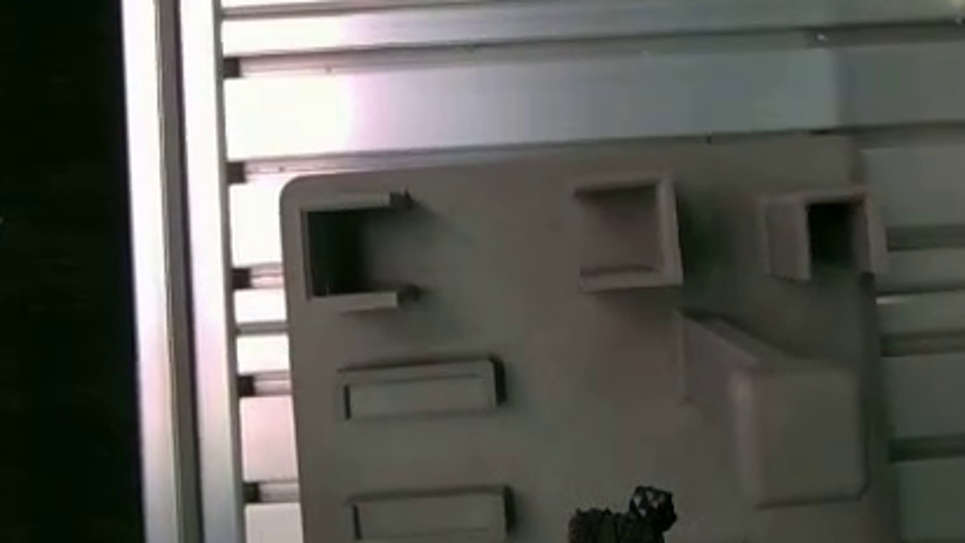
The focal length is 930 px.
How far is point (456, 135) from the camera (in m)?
0.352
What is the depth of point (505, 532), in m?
0.329
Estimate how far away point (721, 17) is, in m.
0.356
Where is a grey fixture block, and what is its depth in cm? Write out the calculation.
Pixel: (804, 250)
Edge pixels: (764, 238), (884, 232)
Apparent size = √((884 - 764)² + (238 - 232)²) = 120 px
Actual size ≈ 4.2 cm
Distance = focal length · actual size / apparent size = 930 · 4.2 / 120 = 32.5 cm
